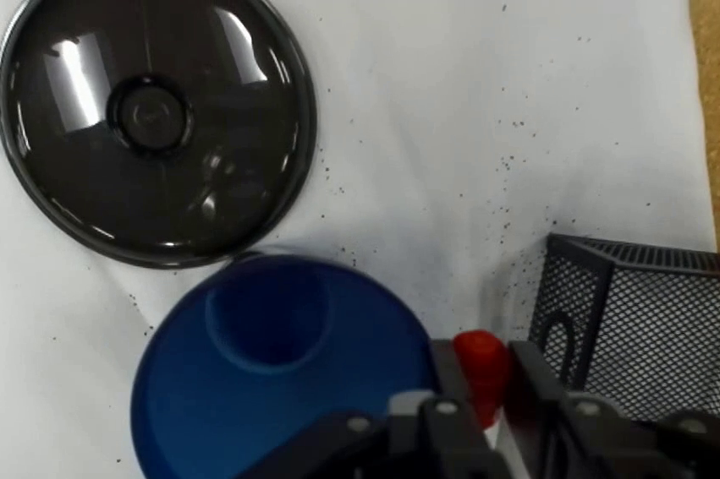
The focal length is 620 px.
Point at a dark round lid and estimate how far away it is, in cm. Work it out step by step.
Location: (156, 108)
Opposite edges: (1, 133), (315, 133)
Size in the image = 315 - 1 = 314 px
True size ≈ 12.0 cm
Distance from the camera = focal length · true size / size in the image = 620 · 12.0 / 314 = 23.7 cm
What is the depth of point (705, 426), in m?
0.119
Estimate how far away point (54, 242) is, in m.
0.257
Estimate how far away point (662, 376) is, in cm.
32.1
